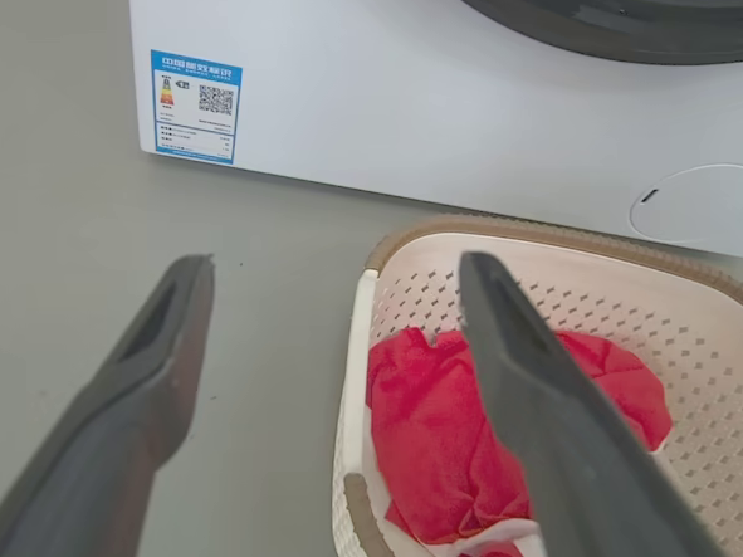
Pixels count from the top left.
In three-dimensional space, how far apart are the laundry basket at column 614, row 289 and the blue-bordered label at column 194, row 82?
Options: 38.2cm | 18.4cm | 8.9cm | 79.4cm
Answer: 38.2cm
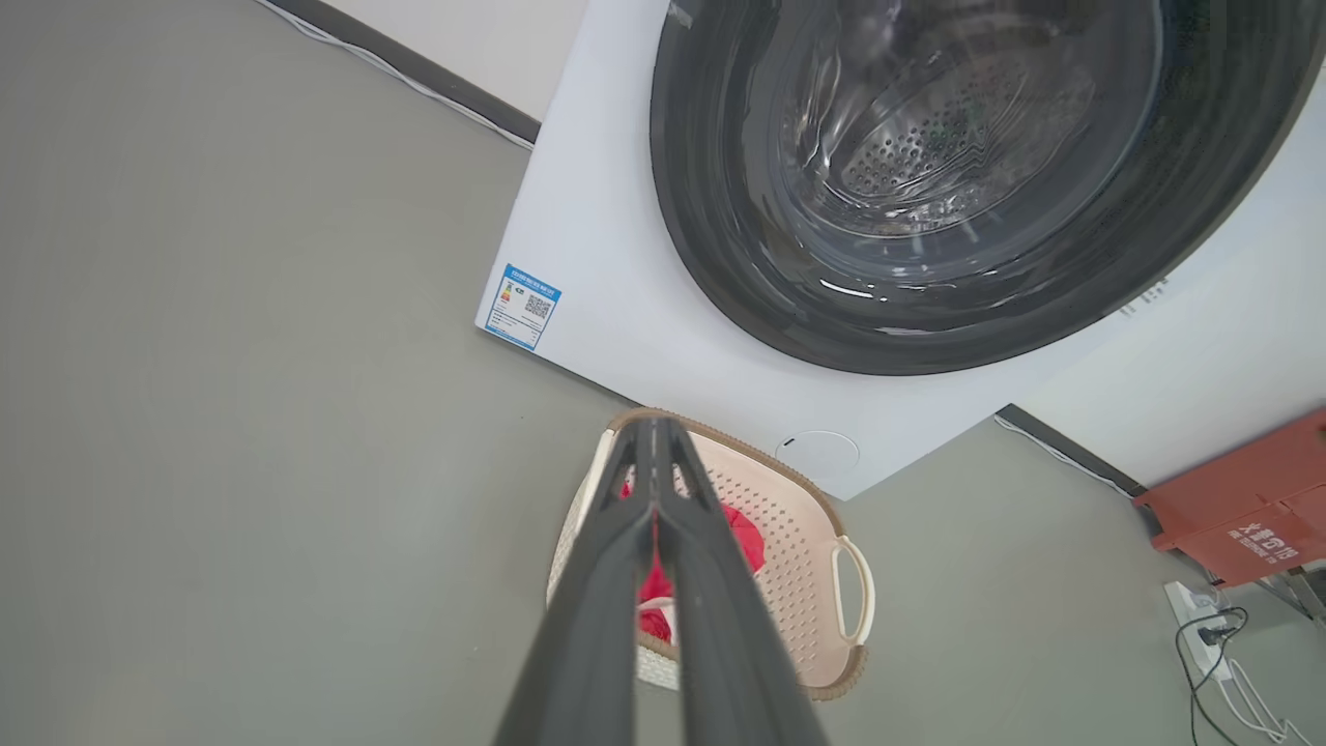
In three-dimensional space, how far apart are the white washing machine at column 872, row 195 and the power strip at column 1189, row 604?
Options: 94.8cm | 53.4cm | 168.0cm
Answer: 168.0cm
